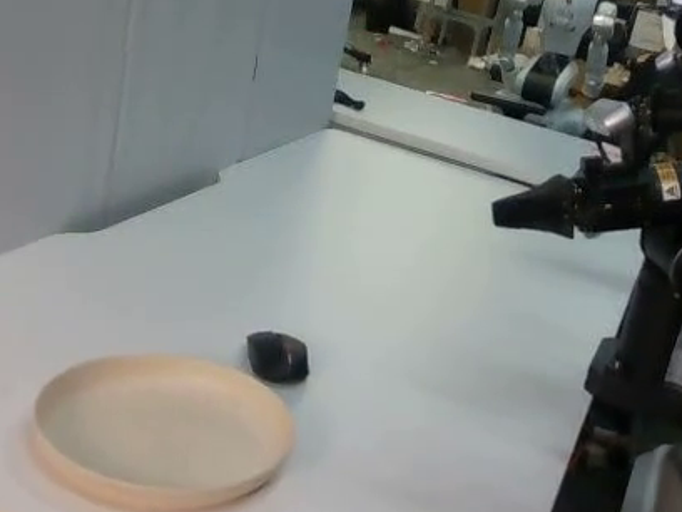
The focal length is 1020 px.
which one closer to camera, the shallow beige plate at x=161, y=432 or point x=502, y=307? The shallow beige plate at x=161, y=432
